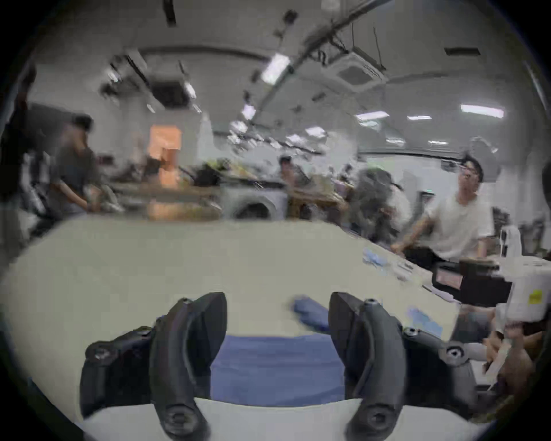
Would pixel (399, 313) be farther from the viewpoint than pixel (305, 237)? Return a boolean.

False

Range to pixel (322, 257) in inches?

27.4 in

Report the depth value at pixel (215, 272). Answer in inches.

19.2 in

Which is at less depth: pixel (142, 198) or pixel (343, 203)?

Pixel (142, 198)

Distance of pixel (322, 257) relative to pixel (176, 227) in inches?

31.2 in

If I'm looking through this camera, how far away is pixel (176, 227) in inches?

32.6 in

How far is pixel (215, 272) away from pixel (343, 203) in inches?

59.5 in

